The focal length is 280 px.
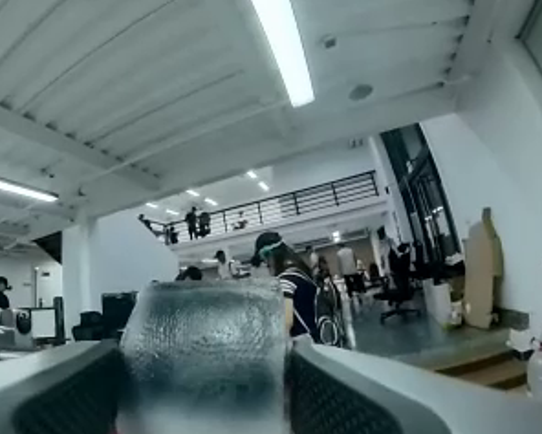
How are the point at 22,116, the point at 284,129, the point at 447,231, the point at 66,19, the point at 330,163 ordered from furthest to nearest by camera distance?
the point at 330,163, the point at 447,231, the point at 284,129, the point at 22,116, the point at 66,19

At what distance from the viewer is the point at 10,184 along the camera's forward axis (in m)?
2.08

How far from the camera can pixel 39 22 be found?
1.07 meters

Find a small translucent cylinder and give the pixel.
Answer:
(204, 379)

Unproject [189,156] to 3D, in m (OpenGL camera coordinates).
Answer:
(-1.021, 0.778, -3.364)

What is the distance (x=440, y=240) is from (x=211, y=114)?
5.00 metres

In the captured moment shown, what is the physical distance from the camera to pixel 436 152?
3.93 metres

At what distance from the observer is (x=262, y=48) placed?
75.24 inches

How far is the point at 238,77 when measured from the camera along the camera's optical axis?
2.18 metres

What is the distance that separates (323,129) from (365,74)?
82.8 cm

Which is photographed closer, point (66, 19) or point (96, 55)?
point (66, 19)

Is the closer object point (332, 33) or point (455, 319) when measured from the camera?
point (332, 33)

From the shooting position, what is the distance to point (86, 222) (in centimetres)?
370.4

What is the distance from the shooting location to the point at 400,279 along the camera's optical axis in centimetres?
439.3

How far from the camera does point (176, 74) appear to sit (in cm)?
193.4

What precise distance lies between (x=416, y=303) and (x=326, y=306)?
3946 mm

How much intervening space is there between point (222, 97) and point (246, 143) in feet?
3.22

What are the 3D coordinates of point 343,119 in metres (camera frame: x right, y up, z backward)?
(0.859, 1.106, -3.149)
